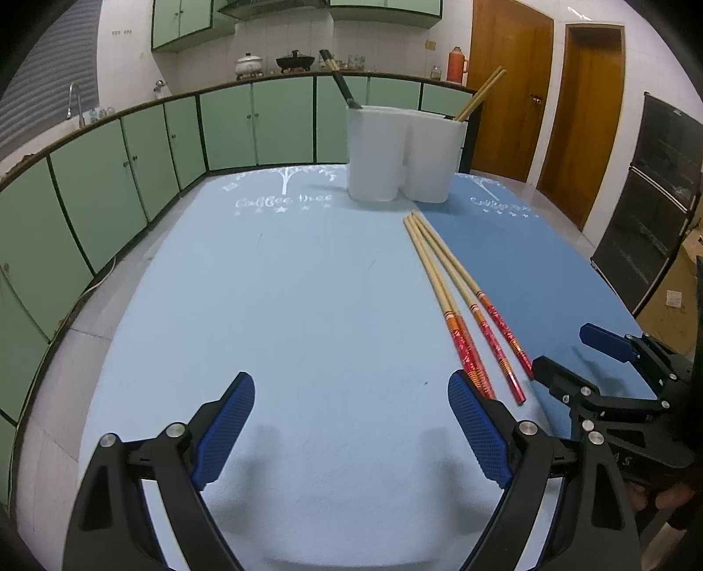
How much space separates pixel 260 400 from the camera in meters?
0.147

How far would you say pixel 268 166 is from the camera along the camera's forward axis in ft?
6.142

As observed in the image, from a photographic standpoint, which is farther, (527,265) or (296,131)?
(296,131)

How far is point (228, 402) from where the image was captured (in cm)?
8.7

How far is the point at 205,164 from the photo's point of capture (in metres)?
1.799

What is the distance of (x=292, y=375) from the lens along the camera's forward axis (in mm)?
160

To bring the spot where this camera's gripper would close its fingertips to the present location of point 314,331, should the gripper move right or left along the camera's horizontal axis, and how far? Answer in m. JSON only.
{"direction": "left", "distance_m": 0.025}

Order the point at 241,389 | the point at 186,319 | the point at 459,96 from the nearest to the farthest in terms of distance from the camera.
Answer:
the point at 241,389 → the point at 186,319 → the point at 459,96

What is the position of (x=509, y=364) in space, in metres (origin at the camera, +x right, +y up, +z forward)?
(0.111, -0.047, 0.163)

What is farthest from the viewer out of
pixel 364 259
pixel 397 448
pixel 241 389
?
pixel 364 259

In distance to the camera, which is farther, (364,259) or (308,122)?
(308,122)

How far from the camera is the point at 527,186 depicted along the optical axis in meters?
2.166

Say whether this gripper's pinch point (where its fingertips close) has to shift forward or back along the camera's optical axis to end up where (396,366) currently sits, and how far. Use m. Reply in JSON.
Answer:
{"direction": "forward", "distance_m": 0.037}

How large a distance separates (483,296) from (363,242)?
0.127 m

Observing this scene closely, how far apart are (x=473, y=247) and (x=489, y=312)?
0.101 metres

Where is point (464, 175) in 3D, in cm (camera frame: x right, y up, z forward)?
(22.4, 24.5, 46.1)

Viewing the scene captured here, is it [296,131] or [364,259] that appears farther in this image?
[296,131]

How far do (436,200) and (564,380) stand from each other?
11.59 inches

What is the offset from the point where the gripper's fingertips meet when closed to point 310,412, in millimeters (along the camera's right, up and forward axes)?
(-23, -30, 13)

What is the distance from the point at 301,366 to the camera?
6.53 inches

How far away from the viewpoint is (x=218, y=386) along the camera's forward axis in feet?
0.492

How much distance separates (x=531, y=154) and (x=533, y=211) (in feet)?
8.623

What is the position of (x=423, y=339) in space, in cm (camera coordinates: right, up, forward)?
(5.1, -2.9, 18.4)

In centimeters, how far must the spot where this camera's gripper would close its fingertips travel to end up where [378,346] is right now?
5.2

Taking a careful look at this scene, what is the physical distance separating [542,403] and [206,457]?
197 millimetres

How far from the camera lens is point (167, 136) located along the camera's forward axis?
1.225 metres

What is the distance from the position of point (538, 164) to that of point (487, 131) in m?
0.666
